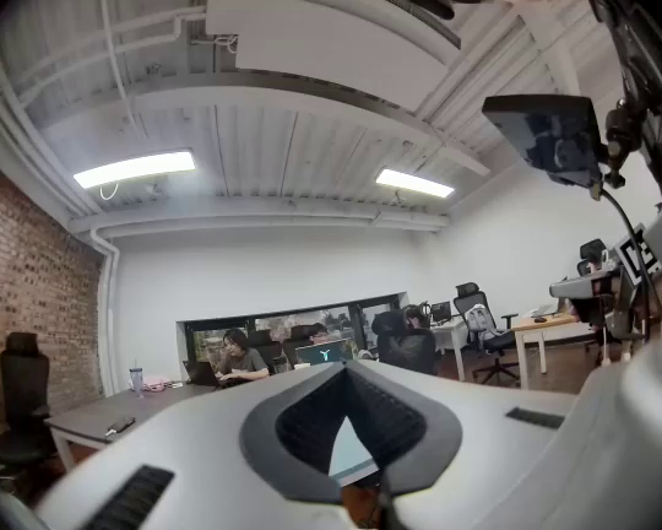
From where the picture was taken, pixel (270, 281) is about 2.38 m away.
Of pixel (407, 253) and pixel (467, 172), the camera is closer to pixel (467, 172).
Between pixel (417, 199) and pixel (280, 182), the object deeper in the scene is pixel (417, 199).
